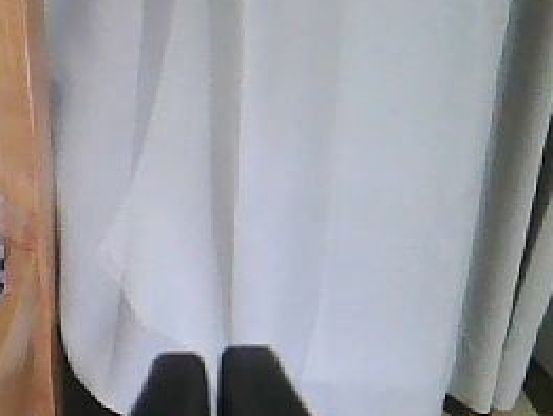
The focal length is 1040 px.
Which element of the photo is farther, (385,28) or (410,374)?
(410,374)

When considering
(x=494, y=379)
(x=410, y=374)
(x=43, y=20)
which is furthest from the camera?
(x=494, y=379)

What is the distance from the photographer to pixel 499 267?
120.0cm

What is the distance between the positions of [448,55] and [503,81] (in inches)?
6.00

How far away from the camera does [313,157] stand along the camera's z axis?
974 mm

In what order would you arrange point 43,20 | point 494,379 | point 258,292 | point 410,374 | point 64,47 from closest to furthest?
point 43,20
point 64,47
point 258,292
point 410,374
point 494,379

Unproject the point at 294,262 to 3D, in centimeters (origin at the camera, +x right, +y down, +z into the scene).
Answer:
(1.7, 5.3, 101.6)

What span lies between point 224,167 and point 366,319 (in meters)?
0.232

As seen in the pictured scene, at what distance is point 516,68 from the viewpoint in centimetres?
106.1

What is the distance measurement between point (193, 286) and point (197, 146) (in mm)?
143

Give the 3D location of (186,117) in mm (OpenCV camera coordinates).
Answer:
(-83, -84, 960)

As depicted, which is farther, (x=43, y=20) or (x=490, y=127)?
(x=490, y=127)

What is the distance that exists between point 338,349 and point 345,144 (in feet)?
0.752

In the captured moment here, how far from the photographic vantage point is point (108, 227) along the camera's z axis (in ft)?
3.317

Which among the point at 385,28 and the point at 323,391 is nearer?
the point at 385,28

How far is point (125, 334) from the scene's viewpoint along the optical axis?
103.4 cm

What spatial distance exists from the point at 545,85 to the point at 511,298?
0.284 m

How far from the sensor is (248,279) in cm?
99.5

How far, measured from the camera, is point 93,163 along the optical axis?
985 millimetres

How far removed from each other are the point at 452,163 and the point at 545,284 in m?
0.314

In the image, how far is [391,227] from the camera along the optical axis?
1.014m

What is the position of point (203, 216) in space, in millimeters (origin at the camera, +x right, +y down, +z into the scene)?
(-69, 8, 993)

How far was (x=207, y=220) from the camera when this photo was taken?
99.4 cm
